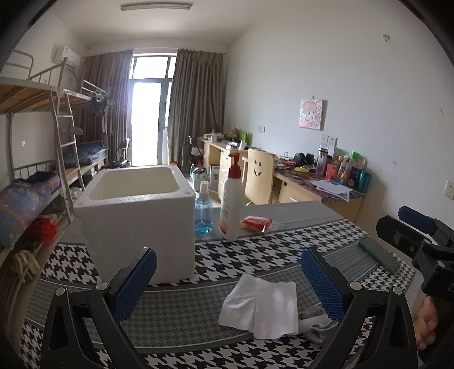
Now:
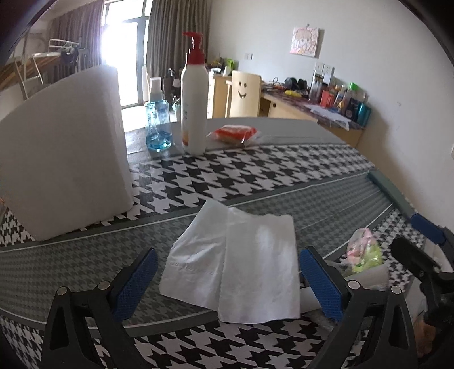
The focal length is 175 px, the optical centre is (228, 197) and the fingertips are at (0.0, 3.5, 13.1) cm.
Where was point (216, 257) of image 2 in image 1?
[251, 305]
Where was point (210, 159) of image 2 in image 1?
[241, 244]
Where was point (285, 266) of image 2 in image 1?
[290, 308]
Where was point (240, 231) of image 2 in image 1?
[264, 291]
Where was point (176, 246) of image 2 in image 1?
[227, 300]
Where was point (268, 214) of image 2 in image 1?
[280, 281]
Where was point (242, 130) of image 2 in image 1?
[262, 222]
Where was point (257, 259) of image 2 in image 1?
[274, 305]
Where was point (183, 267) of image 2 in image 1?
[233, 310]
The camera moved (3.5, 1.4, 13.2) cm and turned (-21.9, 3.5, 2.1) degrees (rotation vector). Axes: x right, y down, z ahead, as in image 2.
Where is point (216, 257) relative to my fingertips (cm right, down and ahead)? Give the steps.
Match in image 1: (251, 305)
Lens distortion: too large to triangulate
Depth by eye: about 14.7 cm
Right of the camera: about -1.0 cm
Down from the camera: about 5.2 cm
Offset = (right, down, depth) - fingertips = (-1.0, 5.2, 14.7) - (0.0, 3.5, 13.1) = (-1.0, 1.7, 1.6) cm
Is that point where the fingertips would close? no
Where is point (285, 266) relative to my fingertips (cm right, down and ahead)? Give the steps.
Match in image 1: (290, 308)
Lens distortion: too large to triangulate
Depth by eye: about 13.6 cm
Right of the camera: about 4.9 cm
Down from the camera: about 5.9 cm
Offset = (right, down, depth) - fingertips = (4.9, 5.9, 13.6) - (0.0, 3.5, 13.1) = (4.9, 2.4, 0.5) cm
Is that point where the fingertips would close? no
